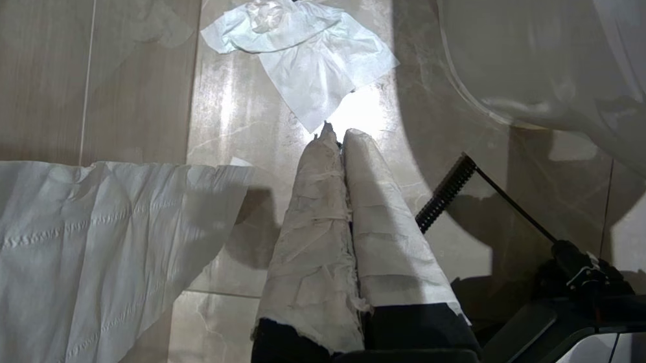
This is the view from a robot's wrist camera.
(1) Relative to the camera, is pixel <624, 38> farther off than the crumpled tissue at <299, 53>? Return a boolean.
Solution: false
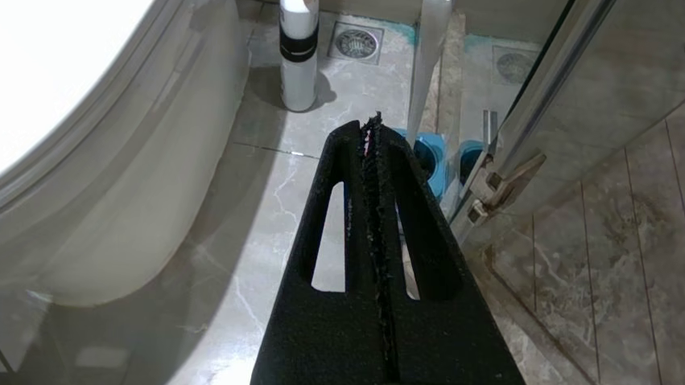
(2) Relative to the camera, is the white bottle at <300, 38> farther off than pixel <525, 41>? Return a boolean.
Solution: true
